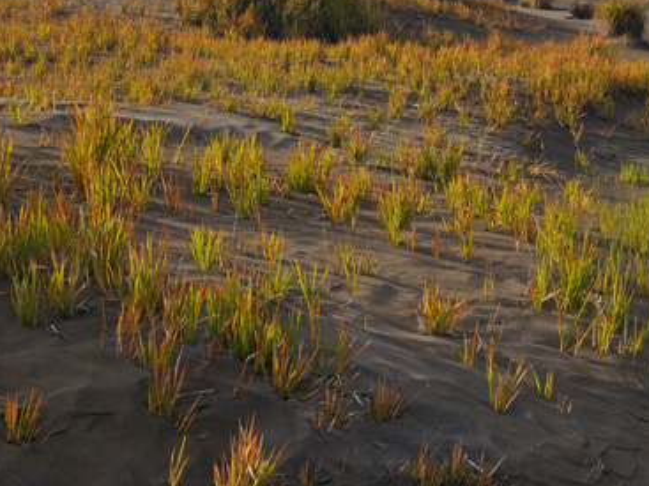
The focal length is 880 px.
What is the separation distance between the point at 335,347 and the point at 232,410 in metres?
0.58

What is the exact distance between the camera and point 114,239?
3764 mm

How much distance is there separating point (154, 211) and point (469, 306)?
6.17ft

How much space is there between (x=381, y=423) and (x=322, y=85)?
723 cm

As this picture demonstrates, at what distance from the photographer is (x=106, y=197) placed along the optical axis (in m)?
4.54

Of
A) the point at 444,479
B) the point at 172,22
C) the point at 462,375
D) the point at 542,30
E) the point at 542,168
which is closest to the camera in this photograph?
the point at 444,479

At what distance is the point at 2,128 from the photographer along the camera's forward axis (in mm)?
6422

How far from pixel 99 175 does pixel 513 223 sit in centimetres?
235

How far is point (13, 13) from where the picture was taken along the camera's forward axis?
16.2 meters

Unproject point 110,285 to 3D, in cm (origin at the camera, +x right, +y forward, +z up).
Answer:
(-86, 362, -17)

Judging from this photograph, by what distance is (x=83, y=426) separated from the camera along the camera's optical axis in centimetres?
277

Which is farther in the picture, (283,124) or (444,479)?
(283,124)

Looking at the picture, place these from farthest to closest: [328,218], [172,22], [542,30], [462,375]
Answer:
[542,30] > [172,22] > [328,218] > [462,375]

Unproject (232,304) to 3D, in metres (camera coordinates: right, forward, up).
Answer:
(-0.34, 3.32, -0.23)

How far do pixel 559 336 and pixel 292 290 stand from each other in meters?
1.20

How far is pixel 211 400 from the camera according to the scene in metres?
2.97

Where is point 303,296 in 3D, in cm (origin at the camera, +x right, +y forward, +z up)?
(-9, 386, -23)

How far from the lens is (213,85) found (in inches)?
368

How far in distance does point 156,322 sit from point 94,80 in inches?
247

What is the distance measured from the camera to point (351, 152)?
22.8ft

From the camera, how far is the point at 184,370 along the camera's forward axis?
122 inches

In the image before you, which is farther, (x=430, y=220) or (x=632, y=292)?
(x=430, y=220)

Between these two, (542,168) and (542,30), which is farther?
(542,30)
